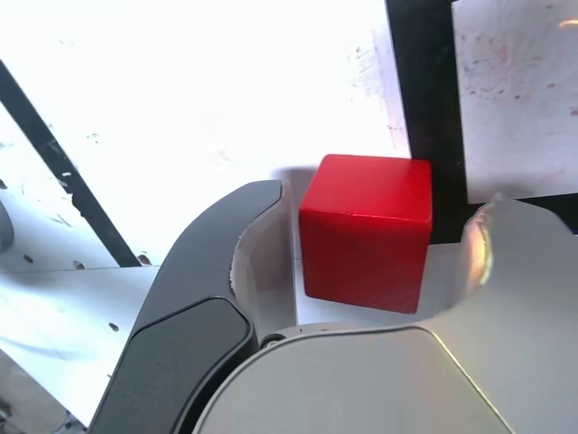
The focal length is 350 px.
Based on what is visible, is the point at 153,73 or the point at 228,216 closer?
the point at 228,216

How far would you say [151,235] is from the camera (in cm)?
20.4

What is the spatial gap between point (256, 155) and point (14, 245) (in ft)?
0.726

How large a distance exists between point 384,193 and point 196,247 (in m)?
0.062

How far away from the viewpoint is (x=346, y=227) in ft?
0.365

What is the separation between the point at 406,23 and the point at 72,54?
137 mm

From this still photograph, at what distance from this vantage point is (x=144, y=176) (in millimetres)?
179

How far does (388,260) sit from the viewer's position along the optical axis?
11.3cm

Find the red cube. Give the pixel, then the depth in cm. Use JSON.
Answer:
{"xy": [365, 232], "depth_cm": 11.0}

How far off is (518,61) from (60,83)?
18.4 centimetres

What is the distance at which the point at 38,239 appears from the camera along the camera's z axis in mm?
243

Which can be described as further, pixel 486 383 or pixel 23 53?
pixel 23 53

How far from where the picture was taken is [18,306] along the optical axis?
32.0 cm

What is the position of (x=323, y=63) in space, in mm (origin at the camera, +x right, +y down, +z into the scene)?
(13, -54, 122)

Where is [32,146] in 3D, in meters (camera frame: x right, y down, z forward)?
(-0.140, -0.039, 0.192)

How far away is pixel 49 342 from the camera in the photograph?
1.138 ft

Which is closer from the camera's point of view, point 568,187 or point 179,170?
point 568,187

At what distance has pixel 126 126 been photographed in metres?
0.164
